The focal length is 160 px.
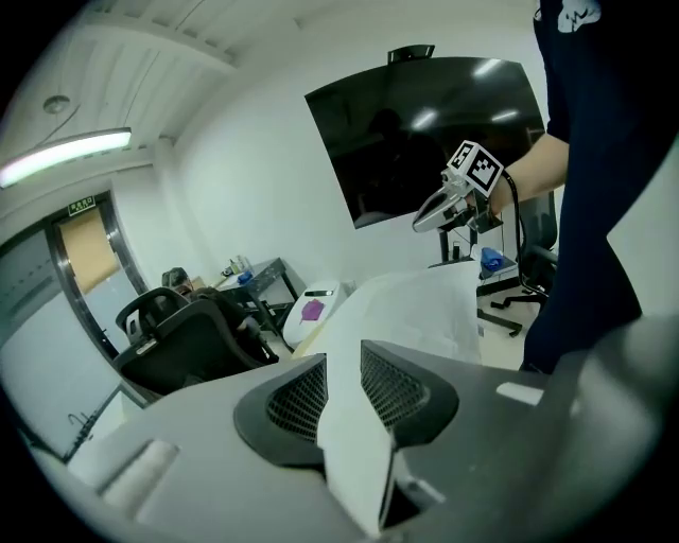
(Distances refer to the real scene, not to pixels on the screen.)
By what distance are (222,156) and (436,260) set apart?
2.156 m

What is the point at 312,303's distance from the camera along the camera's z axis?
3.950 ft

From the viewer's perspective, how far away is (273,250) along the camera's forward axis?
1.477 m

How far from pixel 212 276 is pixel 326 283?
150.4cm

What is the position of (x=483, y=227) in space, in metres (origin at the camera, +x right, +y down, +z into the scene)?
(0.281, -0.075, 0.256)

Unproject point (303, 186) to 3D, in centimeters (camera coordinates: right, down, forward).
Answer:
(-30.0, -61.2, 115.4)

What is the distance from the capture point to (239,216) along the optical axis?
1.385m

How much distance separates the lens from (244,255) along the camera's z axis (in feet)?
5.192

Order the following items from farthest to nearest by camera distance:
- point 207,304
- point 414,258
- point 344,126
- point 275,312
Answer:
point 275,312 > point 414,258 > point 344,126 > point 207,304

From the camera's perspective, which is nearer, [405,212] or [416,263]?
[405,212]

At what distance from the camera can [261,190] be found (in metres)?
1.228

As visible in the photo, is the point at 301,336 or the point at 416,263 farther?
the point at 416,263

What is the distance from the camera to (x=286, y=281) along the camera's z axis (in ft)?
5.149

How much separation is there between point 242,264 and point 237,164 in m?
1.023

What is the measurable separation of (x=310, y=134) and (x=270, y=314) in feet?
5.124

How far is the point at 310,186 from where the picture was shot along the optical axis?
114.4cm

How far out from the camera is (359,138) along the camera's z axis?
0.581m

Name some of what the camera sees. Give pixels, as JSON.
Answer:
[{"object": "cloth", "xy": [408, 308]}]
